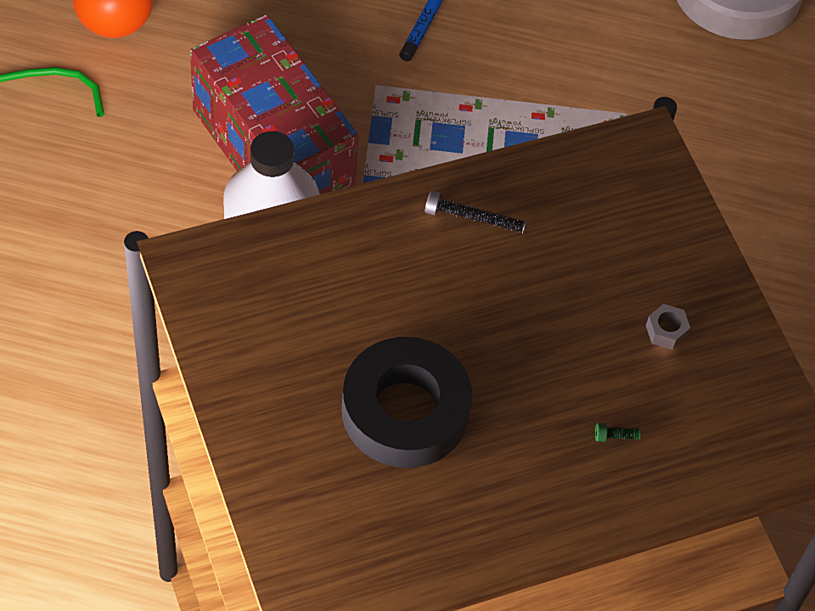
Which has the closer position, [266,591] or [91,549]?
[266,591]

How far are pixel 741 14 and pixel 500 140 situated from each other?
0.237 meters

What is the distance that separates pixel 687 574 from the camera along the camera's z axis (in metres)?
1.122

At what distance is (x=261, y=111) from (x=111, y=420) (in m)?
0.264

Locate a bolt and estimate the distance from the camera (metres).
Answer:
(471, 213), 1.059 metres

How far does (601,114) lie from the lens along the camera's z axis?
65.03 inches

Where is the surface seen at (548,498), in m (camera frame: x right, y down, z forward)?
(0.070, 0.096, 0.984)

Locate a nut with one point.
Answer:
(672, 318)

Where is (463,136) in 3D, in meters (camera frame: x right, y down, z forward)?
(0.046, -0.139, 1.631)

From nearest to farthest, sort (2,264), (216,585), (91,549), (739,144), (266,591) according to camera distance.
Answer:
(266,591)
(216,585)
(91,549)
(2,264)
(739,144)

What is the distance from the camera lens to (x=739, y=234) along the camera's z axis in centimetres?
159.7

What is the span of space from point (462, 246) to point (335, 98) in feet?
1.993

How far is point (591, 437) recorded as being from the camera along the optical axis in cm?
100.3

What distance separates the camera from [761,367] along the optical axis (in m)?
1.031

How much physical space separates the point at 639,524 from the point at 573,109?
72.6 cm

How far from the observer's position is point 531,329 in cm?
103.4

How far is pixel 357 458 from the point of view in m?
0.989

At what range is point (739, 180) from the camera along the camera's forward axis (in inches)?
64.00
